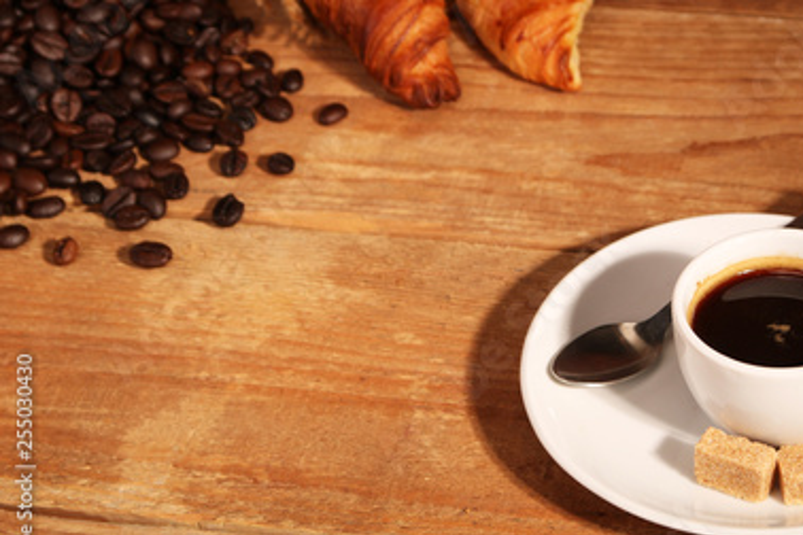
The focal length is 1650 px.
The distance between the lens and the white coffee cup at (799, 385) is 47 centimetres.
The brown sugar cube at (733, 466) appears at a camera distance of 48 centimetres.
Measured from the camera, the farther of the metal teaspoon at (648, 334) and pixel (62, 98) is pixel (62, 98).
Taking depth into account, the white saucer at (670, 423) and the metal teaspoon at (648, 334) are 3 centimetres apart.
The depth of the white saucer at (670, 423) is 51 centimetres.
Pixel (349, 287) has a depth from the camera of 60 centimetres.
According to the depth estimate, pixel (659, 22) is 71 centimetres from the camera.
